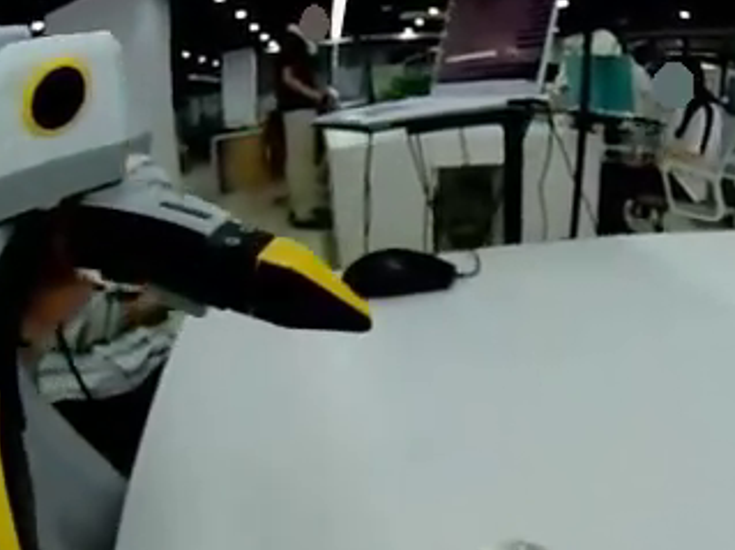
Q1. Distance of point (x=478, y=348) from the lens?
Options: 66.5 centimeters | 35.6 centimeters | 19.1 centimeters | 10.2 centimeters
A1. 35.6 centimeters

Q2. Point (x=422, y=417) nearer to the lens than point (x=153, y=199)?
Options: No | Yes
A2. No

Q3. camera to point (x=485, y=26) distance pls
Options: 42.6 centimeters | 72.4 centimeters
A3. 72.4 centimeters

Q4. Using depth, how far is point (x=422, y=417) from point (x=153, y=199)?
Options: 13.9 centimeters | 19.9 centimeters
A4. 19.9 centimeters

Q5. Using depth, how far is point (x=627, y=171) from point (x=342, y=180)?
Options: 131.0 centimeters | 279.6 centimeters
A5. 131.0 centimeters

